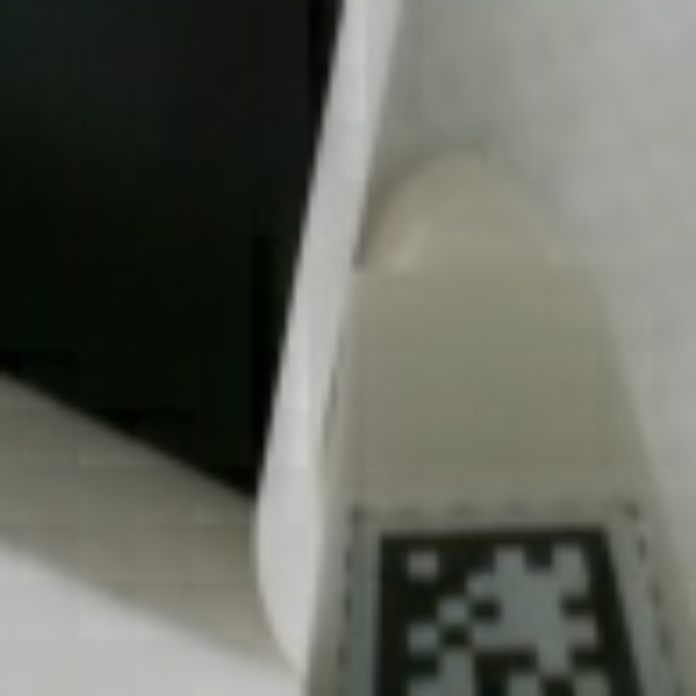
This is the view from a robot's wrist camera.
| viewer distance to the surface at <498, 104> | 17.0 cm. |
| direct distance the surface at <269, 391>–the surface at <505, 46> | 4.7 cm. |
| depth to the surface at <147, 125> | 17.1 cm. |
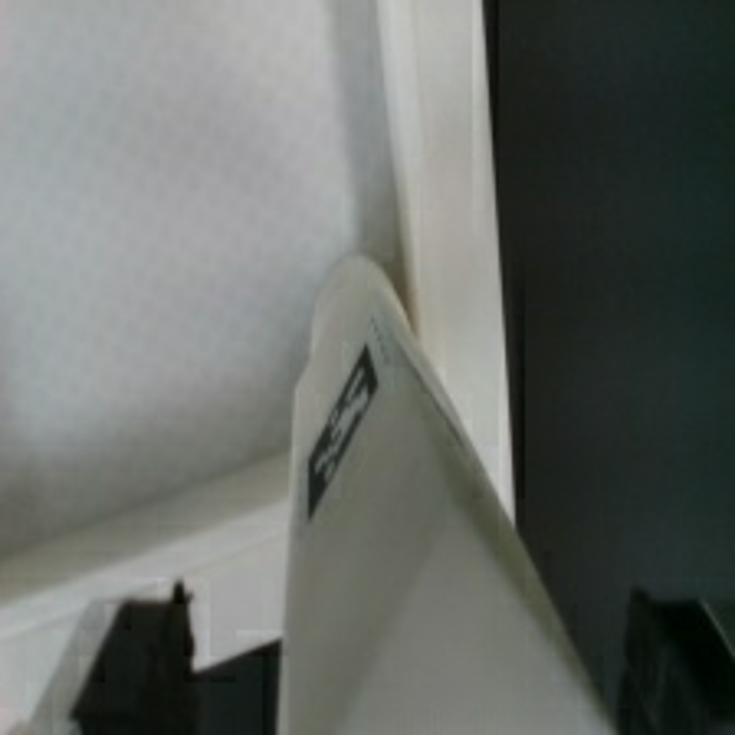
| viewer distance to the surface at <700, 90> | 19.1 cm. |
| direct distance the surface at <67, 241>–the surface at <657, 566> | 23.9 cm. |
| depth to the surface at <539, 651> | 6.6 cm. |
